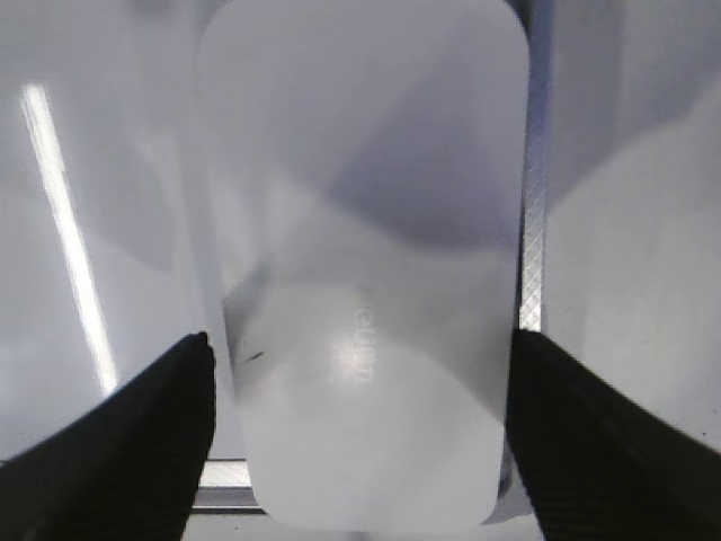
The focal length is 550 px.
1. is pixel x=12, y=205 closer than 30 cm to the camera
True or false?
true
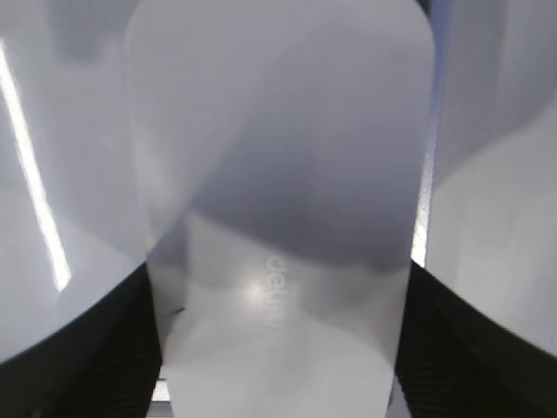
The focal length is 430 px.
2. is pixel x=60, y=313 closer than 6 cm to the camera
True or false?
false
